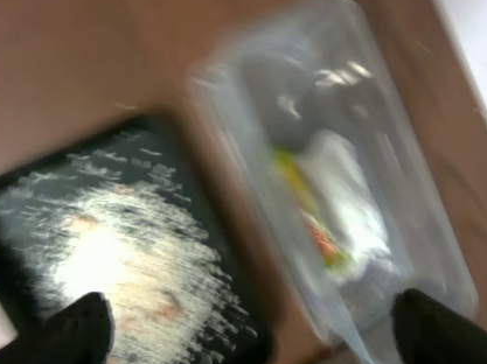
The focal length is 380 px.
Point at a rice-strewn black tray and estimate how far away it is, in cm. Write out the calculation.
Position in the image: (91, 222)
Edges: (14, 323), (224, 233)
Apparent size = sqrt((224 - 14)**2 + (323 - 233)**2) = 228 px
Actual size ~ 20.9 cm
Distance from the camera = focal length * actual size / apparent size = 380 * 20.9 / 228 = 34.8 cm
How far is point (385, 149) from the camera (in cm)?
45.1
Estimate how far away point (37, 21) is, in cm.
35.3
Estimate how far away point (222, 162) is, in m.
0.398
